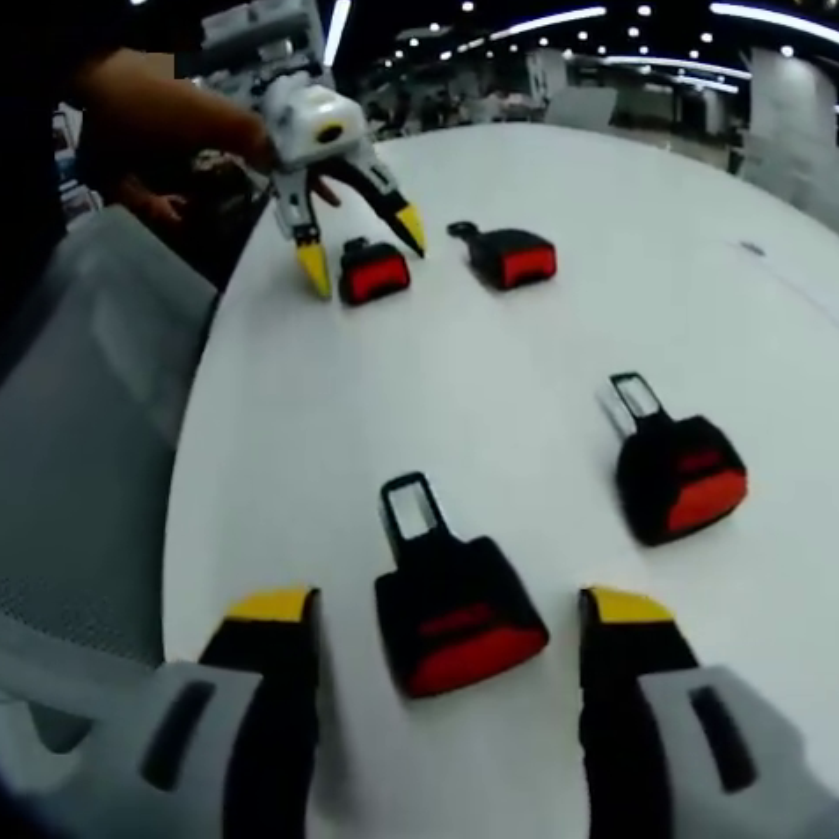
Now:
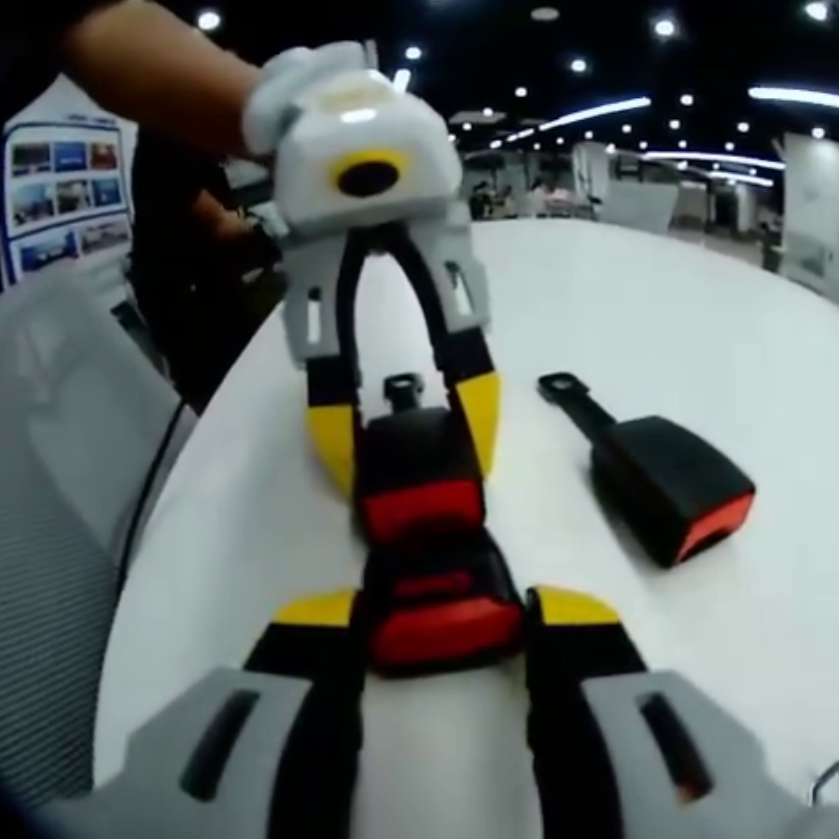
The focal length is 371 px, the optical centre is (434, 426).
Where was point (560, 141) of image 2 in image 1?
[513, 49]
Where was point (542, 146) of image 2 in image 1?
[495, 54]
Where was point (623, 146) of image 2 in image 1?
[581, 52]
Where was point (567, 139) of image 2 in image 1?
[520, 47]
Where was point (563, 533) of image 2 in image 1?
[450, 283]
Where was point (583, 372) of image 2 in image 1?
[480, 221]
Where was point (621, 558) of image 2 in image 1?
[481, 289]
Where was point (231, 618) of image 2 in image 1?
[276, 351]
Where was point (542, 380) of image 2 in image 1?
[450, 226]
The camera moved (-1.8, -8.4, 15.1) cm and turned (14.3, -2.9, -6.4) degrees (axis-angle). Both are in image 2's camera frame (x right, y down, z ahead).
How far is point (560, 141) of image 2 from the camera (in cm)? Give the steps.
Same point in image 1: (513, 49)
Lens distortion: too large to triangulate
Depth by eye ≈ 449.3 cm
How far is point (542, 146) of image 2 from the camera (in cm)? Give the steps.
Same point in image 1: (495, 54)
Lens distortion: too large to triangulate
Depth by eye ≈ 465.8 cm
